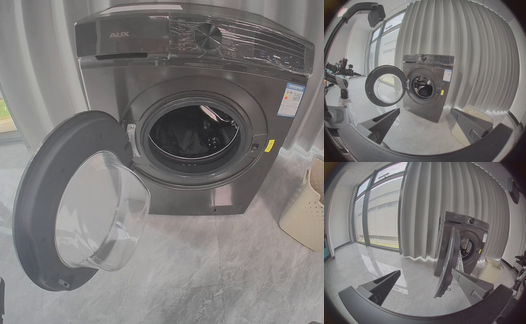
Looking at this photo, what's the depth of the surface at (410, 240)? 100.9 centimeters
Quick one: depth of the door at pixel (448, 263)? 14.5 centimeters
So which is further, the surface at (395, 249) or the surface at (428, 242)? the surface at (395, 249)
Straight-line distance, the surface at (403, 255) to the surface at (376, 256)? 68.5 centimeters
Tell me how far it is between the door at pixel (448, 263) and the surface at (410, 240). 93.4 centimeters
Measure the surface at (428, 242) to the surface at (464, 203), straight line. 97.2 centimeters
